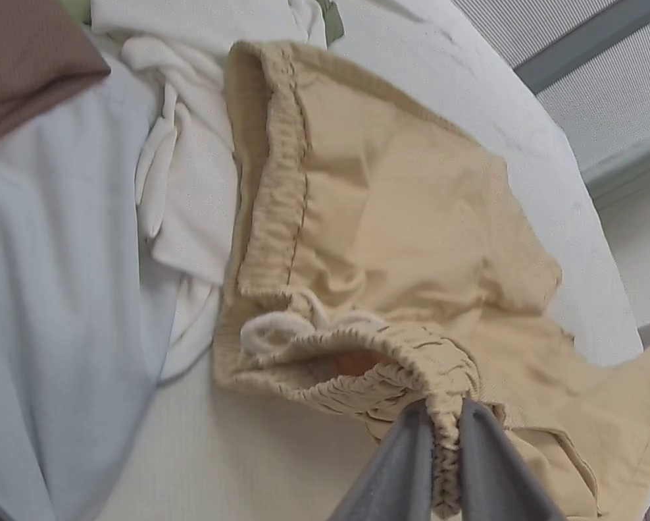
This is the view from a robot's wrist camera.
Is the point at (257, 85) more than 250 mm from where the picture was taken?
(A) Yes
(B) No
B
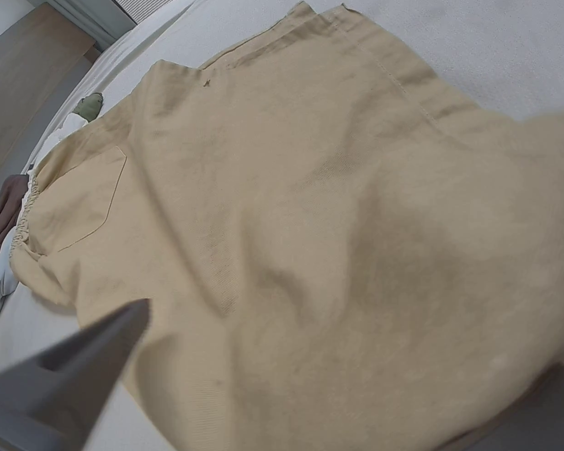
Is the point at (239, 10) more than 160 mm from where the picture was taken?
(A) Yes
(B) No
A
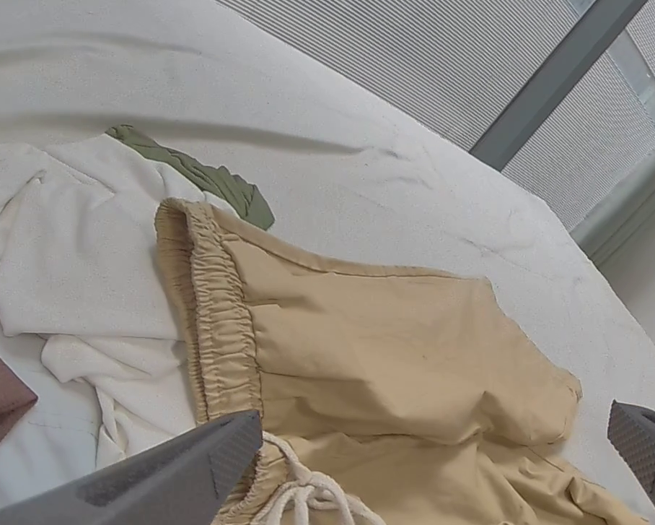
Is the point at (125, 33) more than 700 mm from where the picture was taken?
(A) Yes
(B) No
B
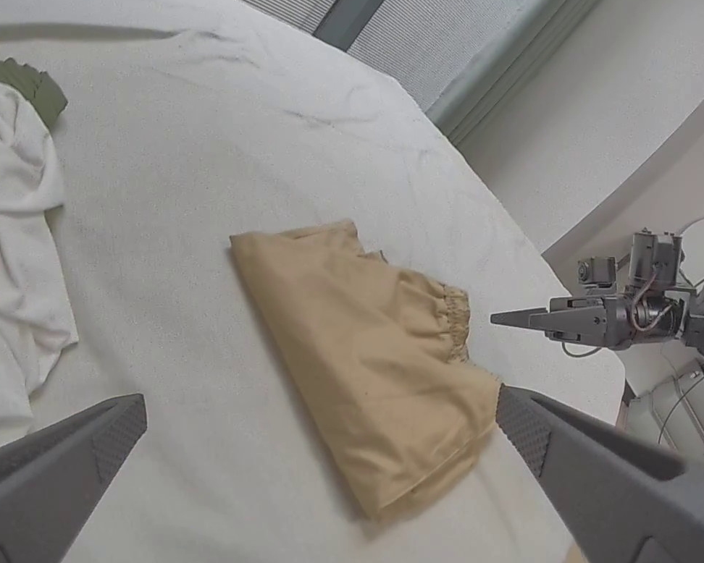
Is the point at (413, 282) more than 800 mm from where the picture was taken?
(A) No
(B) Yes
A
